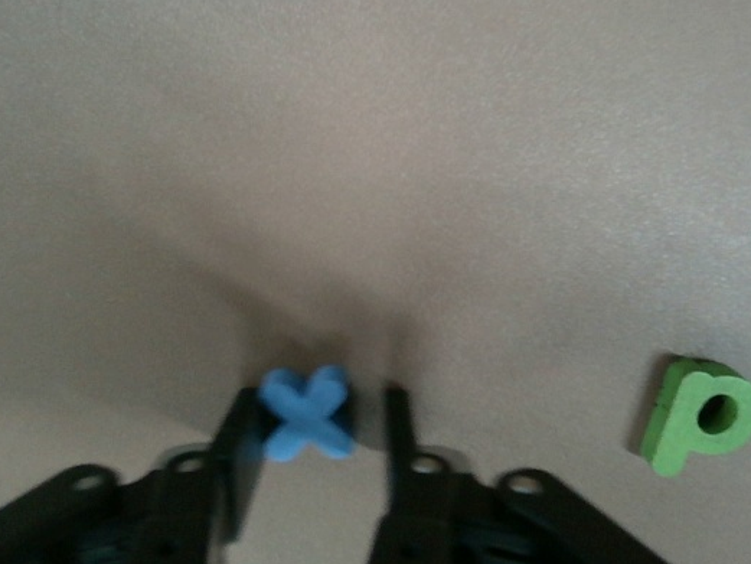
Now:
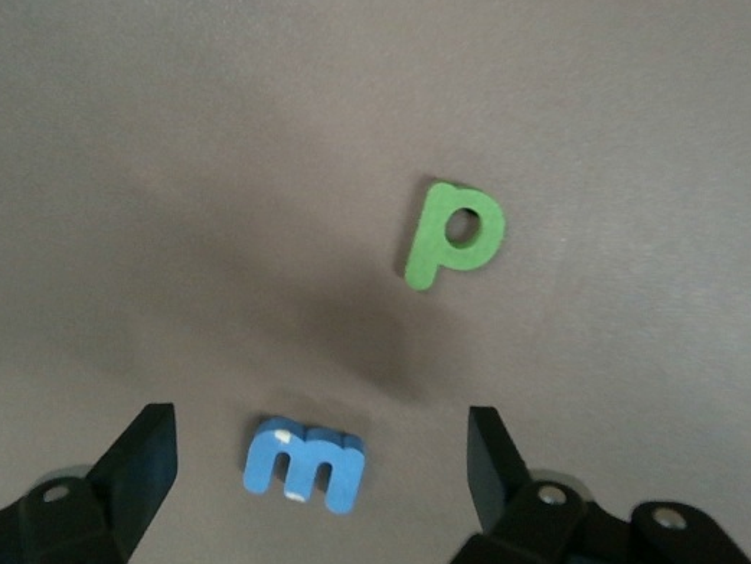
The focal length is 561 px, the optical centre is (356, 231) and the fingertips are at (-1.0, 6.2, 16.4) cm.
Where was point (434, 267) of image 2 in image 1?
[684, 454]
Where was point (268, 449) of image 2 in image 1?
out of view
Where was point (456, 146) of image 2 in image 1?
[701, 324]
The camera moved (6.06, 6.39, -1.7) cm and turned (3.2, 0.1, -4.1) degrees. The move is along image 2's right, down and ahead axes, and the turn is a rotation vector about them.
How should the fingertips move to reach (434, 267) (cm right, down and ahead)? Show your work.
Same point in image 1: (684, 454)
Lens distortion: small
With the camera's turn undone = (684, 454) rotated by (-3.2, -0.1, 4.1) degrees = (673, 515)
Parallax in y = 515 − 267 = 248 px
Pixels from centre = 515 − 231 = 284 px
Depth = (focal length × move down − pixels from centre × move ahead) / parallax = (561 × 6.39 − 284 × (-1.7)) / 248 = (3584.79 − (-482.8)) / 248 = 4067.59 / 248 = 16.4 cm
Right of the camera = (x − centre x) × depth / focal length = (434 − 356) × 16.4 / 561 = 2.3 cm
Down from the camera = (y − centre y) × depth / focal length = (267 − 231) × 16.4 / 561 = 1.1 cm
Offset = (right, down, depth) − fingertips = (2.3, 1.1, 16.4) − (-1.0, 6.2, 16.4) = (3.3, -5.1, 0.0) cm
Would closing now pinch that exact spot? no
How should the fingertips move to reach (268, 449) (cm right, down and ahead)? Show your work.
Same point in image 1: out of view, so can't triangulate
Depth by eye ≈ 17.5 cm
Right of the camera = (x − centre x) × depth / focal length = (268 − 356) × 17.5 / 561 = -2.7 cm
Down from the camera = (y − centre y) × depth / focal length = (449 − 231) × 17.5 / 561 = 6.8 cm
Offset = (right, down, depth) − fingertips = (-2.7, 6.8, 17.5) − (-1.0, 6.2, 16.4) = (-1.7, 0.6, 1.1) cm
Would closing now pinch that exact spot? maybe
